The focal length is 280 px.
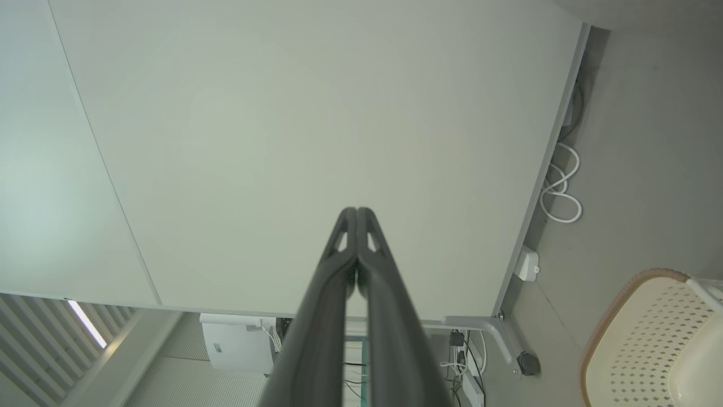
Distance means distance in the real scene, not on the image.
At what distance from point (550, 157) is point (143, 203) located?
41.46 inches

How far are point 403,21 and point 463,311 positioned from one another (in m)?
0.863

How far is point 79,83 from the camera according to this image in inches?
22.90

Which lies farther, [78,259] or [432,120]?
[78,259]

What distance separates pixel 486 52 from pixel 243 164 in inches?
23.67

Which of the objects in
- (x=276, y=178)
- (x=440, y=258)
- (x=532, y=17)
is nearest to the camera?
(x=532, y=17)

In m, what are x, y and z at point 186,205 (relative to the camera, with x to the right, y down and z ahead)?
(-0.464, 0.013, 0.736)

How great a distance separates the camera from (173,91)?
0.601 m

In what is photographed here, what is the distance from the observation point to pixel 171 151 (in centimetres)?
66.4

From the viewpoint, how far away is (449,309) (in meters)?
0.920

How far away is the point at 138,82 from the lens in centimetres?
58.9

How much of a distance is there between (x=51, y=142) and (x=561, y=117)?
3.989 ft

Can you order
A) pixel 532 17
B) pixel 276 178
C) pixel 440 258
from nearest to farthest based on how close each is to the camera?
pixel 532 17 < pixel 276 178 < pixel 440 258

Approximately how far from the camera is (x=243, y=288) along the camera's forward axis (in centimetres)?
87.1

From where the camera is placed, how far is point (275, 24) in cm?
54.6

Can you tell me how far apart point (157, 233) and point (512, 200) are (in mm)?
984

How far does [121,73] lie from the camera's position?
1.898 ft

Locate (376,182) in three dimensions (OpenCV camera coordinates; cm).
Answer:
(4.3, -4.6, 70.6)

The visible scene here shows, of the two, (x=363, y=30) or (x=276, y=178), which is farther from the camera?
(x=276, y=178)

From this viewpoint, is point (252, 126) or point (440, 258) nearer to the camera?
point (252, 126)

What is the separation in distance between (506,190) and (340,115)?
46.0cm

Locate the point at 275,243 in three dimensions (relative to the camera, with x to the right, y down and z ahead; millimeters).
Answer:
(-240, 124, 797)

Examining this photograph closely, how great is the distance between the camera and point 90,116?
2.021 feet
